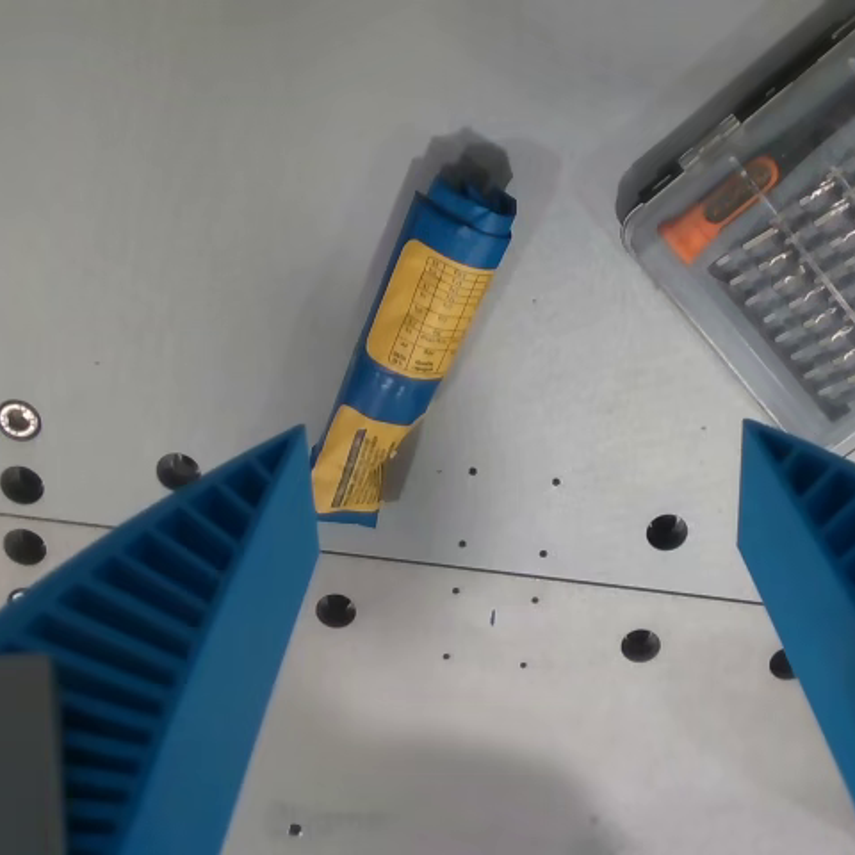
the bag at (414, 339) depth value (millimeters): 398
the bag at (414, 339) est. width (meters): 0.035
